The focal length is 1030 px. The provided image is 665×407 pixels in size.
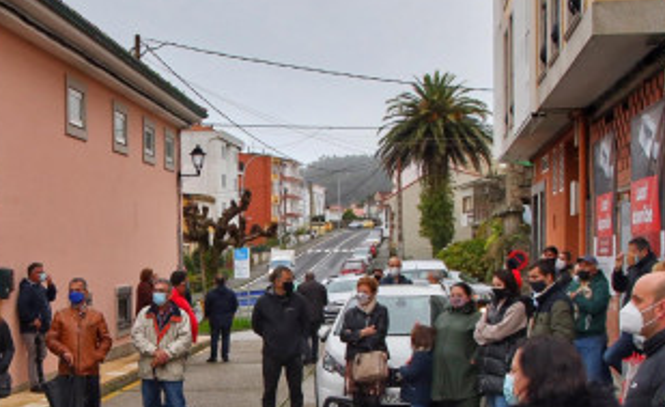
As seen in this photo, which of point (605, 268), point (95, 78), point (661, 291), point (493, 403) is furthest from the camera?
point (95, 78)

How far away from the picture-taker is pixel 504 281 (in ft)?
29.8

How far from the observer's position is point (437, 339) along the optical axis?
9606 millimetres

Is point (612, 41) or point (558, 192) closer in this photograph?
point (612, 41)

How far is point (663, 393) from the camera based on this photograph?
474 centimetres

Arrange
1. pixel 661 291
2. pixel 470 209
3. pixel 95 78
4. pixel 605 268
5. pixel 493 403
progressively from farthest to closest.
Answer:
1. pixel 470 209
2. pixel 95 78
3. pixel 605 268
4. pixel 493 403
5. pixel 661 291

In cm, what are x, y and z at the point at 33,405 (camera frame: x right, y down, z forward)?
(-361, 244, 1195)

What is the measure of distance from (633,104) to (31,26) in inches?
309

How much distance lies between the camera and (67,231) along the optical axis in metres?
16.1

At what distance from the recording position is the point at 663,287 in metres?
5.05

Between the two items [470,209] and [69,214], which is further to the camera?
[470,209]

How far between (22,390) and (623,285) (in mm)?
7873

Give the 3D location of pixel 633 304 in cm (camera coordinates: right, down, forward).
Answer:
(152, 53, 548)

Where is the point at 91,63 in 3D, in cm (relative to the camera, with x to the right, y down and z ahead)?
(-399, -231, 1684)

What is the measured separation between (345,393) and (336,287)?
17.1 meters

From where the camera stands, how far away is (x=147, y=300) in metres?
10.4

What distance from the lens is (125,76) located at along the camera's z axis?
18706 millimetres

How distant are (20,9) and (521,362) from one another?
11.6 m

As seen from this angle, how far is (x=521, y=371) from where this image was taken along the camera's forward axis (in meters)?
3.57

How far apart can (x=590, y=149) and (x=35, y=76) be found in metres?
8.18

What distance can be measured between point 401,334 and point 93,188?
809 centimetres

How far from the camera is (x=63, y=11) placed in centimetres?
1442

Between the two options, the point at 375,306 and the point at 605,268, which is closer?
the point at 375,306
